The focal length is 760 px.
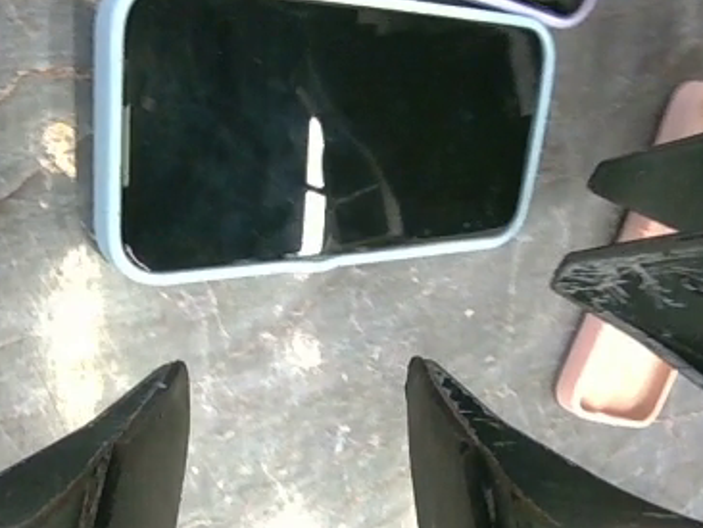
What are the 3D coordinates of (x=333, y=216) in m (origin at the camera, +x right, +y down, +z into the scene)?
(-0.005, -0.014, 0.216)

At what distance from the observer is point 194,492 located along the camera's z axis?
8.94 inches

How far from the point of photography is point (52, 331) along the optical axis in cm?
18.6

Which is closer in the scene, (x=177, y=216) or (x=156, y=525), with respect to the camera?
(x=156, y=525)

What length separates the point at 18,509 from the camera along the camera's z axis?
76mm

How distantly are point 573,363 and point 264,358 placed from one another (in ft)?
0.516

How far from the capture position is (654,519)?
0.250ft

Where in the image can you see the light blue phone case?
(114, 129)

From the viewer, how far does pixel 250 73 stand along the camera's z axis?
18.8 centimetres

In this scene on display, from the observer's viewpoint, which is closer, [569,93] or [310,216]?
[310,216]

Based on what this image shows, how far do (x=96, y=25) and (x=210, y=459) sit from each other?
0.129 m

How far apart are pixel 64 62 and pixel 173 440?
9.4 centimetres

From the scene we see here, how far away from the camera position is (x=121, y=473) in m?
0.092

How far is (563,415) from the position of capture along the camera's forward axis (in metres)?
0.344

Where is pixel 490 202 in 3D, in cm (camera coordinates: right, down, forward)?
(4.6, -2.0, 25.6)

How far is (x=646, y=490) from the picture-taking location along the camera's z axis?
418 millimetres

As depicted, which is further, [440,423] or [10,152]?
[10,152]

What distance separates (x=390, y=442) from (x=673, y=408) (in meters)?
0.206
